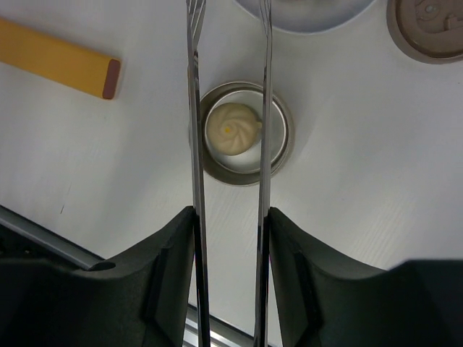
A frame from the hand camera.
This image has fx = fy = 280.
fingertip advance needed to reach the white plate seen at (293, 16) (centimetres) ... 23.9
the white plate offset left or right of the jaws (centimetres; use signs: + is right) ... 6.5
